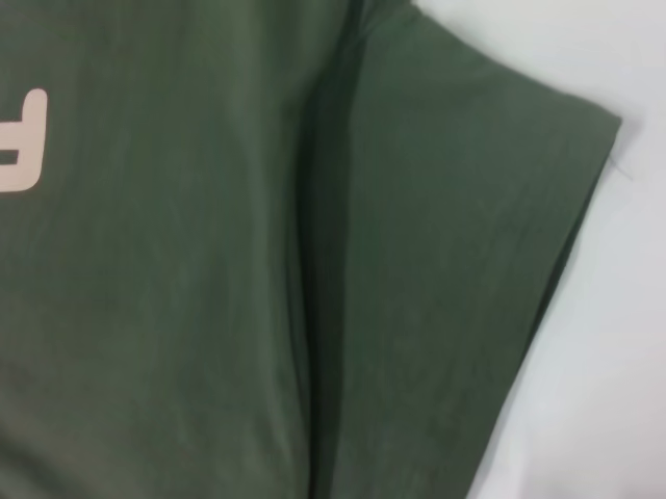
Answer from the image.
Q: How far is pixel (409, 361) from where the picture was taken in millimeters? A rough figure will do.
A: 232
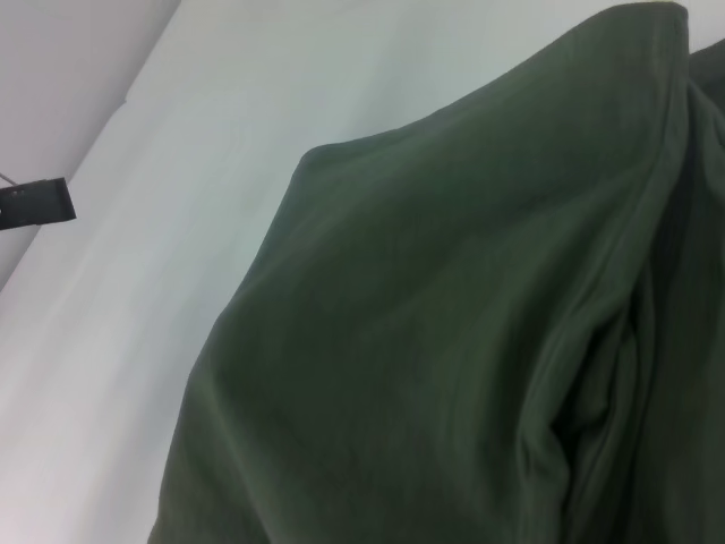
Q: How far is pixel (99, 178) from where the picture was taken in millimeters? A rough figure will do.
A: 804
